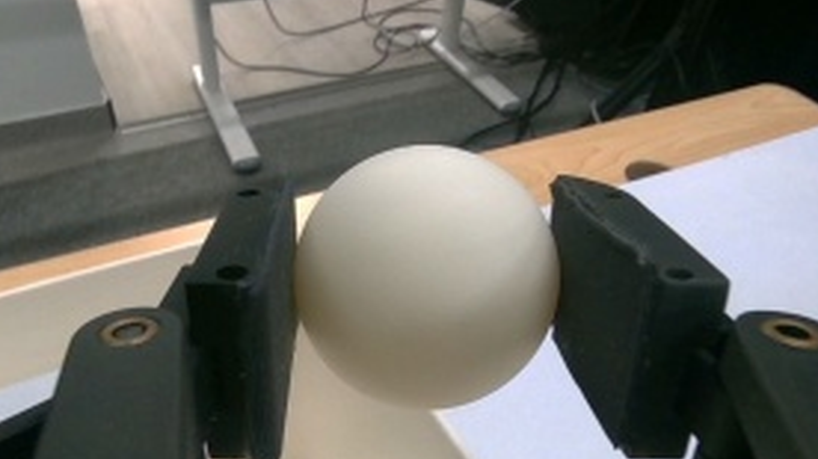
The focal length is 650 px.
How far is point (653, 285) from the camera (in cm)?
8.1
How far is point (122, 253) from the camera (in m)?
0.43
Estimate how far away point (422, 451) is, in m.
0.18
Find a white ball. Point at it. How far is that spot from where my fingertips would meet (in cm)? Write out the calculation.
Where the fingertips would meet: pixel (409, 256), depth ≈ 10.8 cm
White ball: pixel (428, 250), depth ≈ 10.3 cm
Ahead = object depth - fingertip depth = 10.3 - 10.8 = -0.5 cm
Right of the fingertips ≈ 0.3 cm
Down from the fingertips ≈ -0.1 cm
Total distance = √(ahead² + right² + down²) = √((-0.5)² + 0.3² + (-0.1)²) = 0.6 cm
